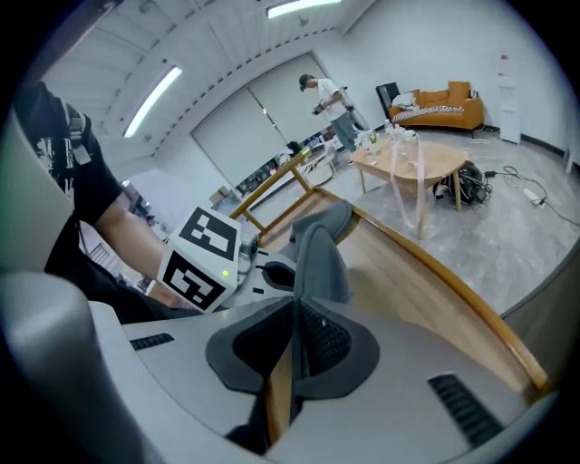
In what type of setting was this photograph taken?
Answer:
An indoor room
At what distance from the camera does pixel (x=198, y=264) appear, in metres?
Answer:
Roughly 0.09 m.
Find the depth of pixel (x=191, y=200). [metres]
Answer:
Roughly 3.13 m.
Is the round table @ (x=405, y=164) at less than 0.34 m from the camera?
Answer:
Nope.
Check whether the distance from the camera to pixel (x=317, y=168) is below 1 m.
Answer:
Nope.
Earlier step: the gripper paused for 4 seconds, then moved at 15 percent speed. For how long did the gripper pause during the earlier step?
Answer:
4 seconds
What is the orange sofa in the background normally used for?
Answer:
Sitting or resting
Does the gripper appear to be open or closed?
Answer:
Closed or nearly closed
